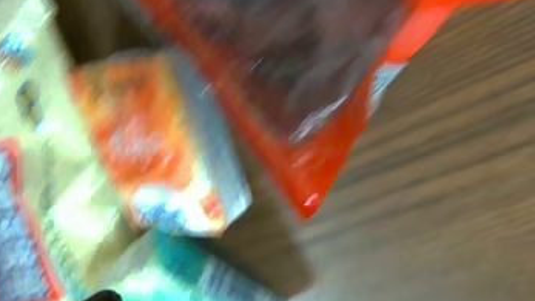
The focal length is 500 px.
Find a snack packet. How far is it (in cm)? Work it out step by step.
Location: (150, 113)
Edges: (125, 55), (204, 234)
Span in the image = sqrt((204 - 125)^2 + (234 - 55)^2) = 196 px
True span: about 7.7 cm
Distance from the camera = focal length * true span / span in the image = 500 * 7.7 / 196 = 19.6 cm
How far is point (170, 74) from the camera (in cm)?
18.0
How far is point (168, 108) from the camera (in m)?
0.19
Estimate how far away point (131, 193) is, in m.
0.21
